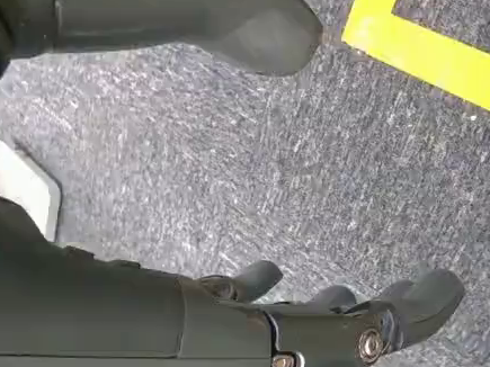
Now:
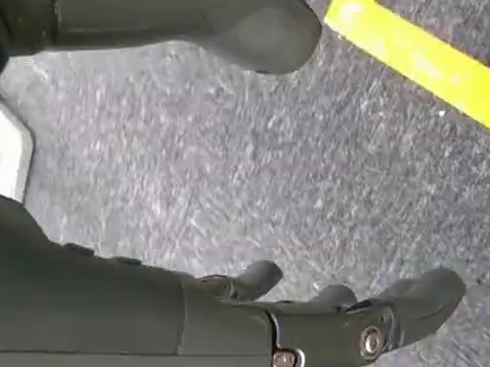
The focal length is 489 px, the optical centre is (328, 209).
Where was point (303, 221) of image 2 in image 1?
[338, 243]
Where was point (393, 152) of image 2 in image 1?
[426, 163]
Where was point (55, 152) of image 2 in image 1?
[82, 200]
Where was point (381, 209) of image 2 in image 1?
[419, 224]
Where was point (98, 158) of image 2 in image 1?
[125, 201]
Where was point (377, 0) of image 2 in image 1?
[395, 12]
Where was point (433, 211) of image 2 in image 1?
[474, 219]
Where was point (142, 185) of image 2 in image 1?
[170, 223]
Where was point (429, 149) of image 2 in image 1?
[464, 156]
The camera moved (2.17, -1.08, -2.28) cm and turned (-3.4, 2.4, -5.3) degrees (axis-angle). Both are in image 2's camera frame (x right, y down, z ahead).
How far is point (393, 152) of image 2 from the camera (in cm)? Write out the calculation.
In image 1: (426, 163)
Lens distortion: small
Corrected for the turn = (426, 163) rotated by (3.4, -2.4, 5.3) degrees = (411, 142)
Disparity in x = 411 − 393 = 18 px
Pixels from centre = 411 − 328 = 83 px
Depth = (focal length × move right − pixels from centre × move ahead) / disparity = (489 × 2.17 − 83 × (-2.28)) / 18 = (1061.13 − (-189.24)) / 18 = 1250.37 / 18 = 69.5 cm
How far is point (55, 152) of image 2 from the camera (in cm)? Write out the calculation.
In image 1: (82, 200)
Lens distortion: small
Corrected for the turn = (82, 200) rotated by (3.4, -2.4, 5.3) degrees = (58, 146)
Disparity in y = 146 − 152 = -6 px, too small to triangulate
Depth by eye ≈ 118.3 cm
